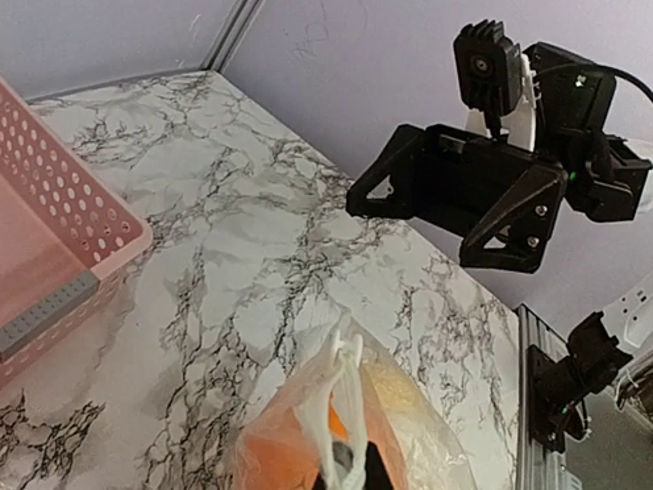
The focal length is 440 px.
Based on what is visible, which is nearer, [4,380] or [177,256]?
[4,380]

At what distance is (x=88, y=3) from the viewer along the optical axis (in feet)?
1.38

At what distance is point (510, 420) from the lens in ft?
1.65

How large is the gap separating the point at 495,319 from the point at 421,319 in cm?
18.6

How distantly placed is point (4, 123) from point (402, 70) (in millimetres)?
574

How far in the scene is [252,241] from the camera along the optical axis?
484mm

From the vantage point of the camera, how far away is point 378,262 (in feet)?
1.95

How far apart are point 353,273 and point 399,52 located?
374 mm

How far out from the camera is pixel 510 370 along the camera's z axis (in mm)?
587

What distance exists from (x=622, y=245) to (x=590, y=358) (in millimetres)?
272

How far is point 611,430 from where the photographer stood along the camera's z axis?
621mm

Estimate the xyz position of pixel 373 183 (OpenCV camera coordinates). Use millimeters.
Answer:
(28, -37, 269)

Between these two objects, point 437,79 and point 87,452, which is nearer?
point 87,452

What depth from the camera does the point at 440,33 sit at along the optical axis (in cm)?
62.9

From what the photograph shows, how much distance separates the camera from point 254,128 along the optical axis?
0.67 metres

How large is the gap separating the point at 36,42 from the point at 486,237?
49.8cm

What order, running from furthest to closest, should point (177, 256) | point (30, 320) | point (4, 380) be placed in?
point (177, 256)
point (4, 380)
point (30, 320)

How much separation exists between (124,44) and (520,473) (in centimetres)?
74.9

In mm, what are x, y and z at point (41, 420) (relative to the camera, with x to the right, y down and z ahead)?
(-186, 115, 235)

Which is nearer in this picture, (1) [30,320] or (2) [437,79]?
(1) [30,320]

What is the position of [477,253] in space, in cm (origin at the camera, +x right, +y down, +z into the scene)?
(7.7, 0.5, 22.0)

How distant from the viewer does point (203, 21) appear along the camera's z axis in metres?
0.65

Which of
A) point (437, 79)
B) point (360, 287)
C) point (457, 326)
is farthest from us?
point (437, 79)
